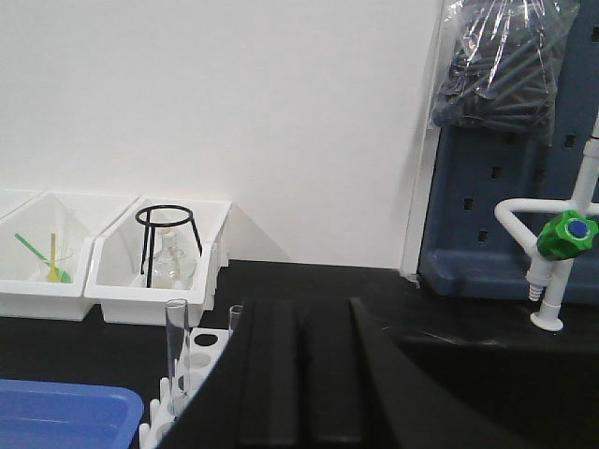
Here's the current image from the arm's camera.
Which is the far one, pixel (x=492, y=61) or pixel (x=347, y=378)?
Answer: pixel (x=492, y=61)
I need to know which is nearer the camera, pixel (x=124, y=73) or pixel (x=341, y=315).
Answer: pixel (x=341, y=315)
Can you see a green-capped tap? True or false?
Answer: true
